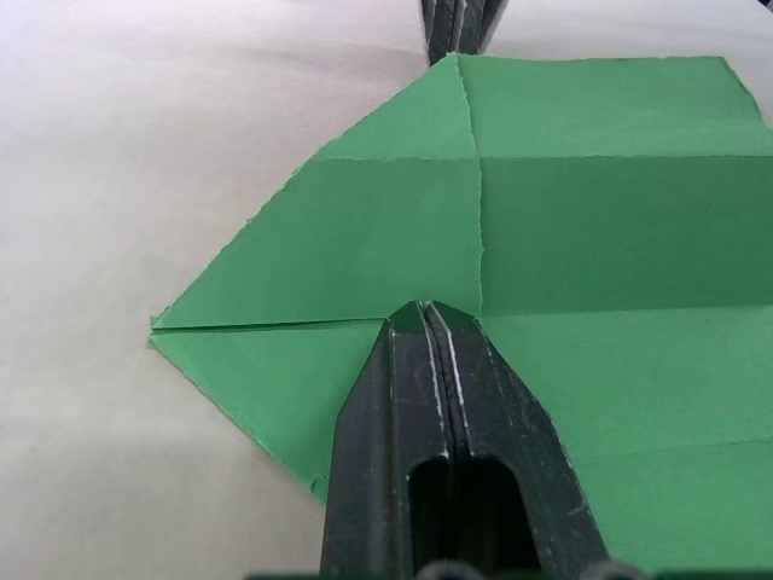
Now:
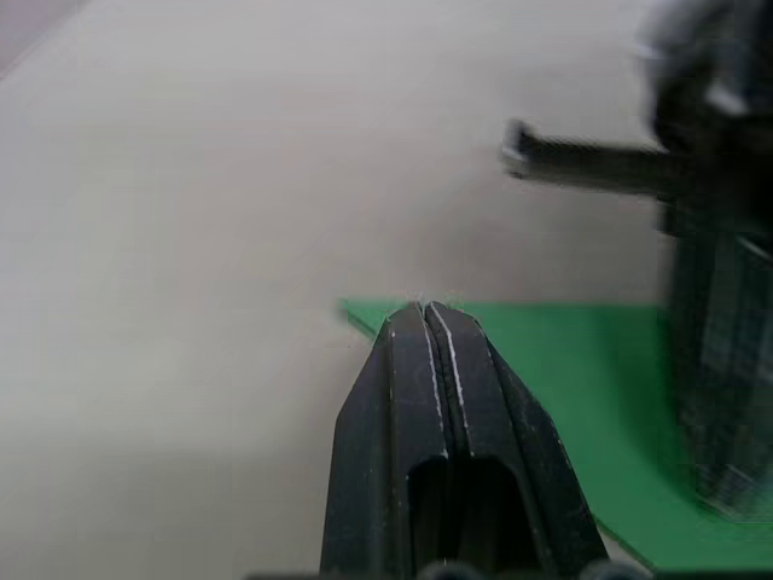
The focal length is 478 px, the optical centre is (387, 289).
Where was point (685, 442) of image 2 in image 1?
moved
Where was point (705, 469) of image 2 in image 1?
moved
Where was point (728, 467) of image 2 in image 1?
moved
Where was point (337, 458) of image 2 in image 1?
on the gripper
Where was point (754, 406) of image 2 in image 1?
moved
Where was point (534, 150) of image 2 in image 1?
moved
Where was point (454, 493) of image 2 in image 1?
on the gripper
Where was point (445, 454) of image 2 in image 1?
on the gripper
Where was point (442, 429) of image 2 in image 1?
on the gripper
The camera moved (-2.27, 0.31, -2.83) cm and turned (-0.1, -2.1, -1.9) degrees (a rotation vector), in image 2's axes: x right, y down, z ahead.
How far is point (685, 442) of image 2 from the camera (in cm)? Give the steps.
Match in image 1: it moved, so can't triangulate
Depth ≈ 9.2 cm
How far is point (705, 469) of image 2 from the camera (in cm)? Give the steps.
Match in image 1: it moved, so can't triangulate
Depth ≈ 8.9 cm
